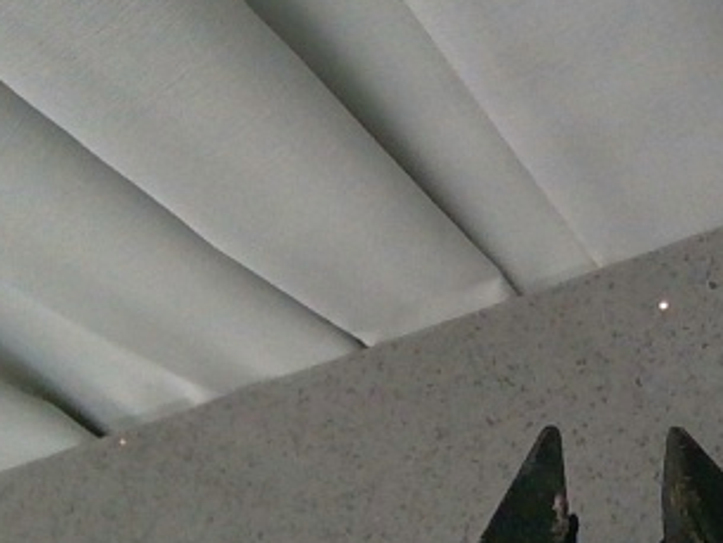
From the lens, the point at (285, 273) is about 39.9 centimetres away.
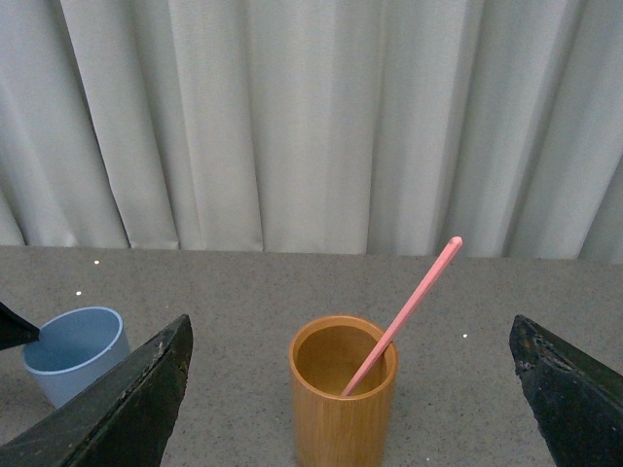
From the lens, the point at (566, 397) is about 8.1 centimetres away.
